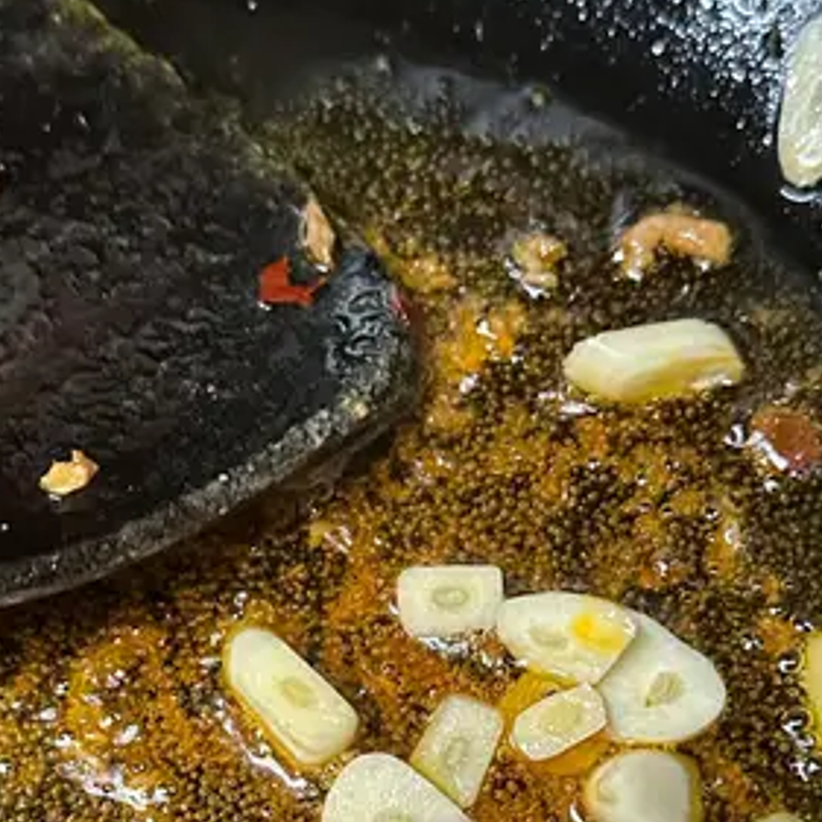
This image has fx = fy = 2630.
Find the depth of the spot at pixel <133, 814>. Answer in centimetres. 26.6
How far does the camera sit from the garlic clove piece located at <653, 364> in centimetres? 28.4
depth of the spot at pixel <16, 95>
Answer in centimetres. 26.2
Please determine how far apart the spot at pixel <270, 337> and the garlic clove piece located at <653, 364> are. Answer in centimetres. 4.3
Can you tell how far the spot at pixel <270, 337> is from the camera in centimetres? 26.9
How far back from the lens is the spot at pixel <706, 451> in centimetres? 28.5
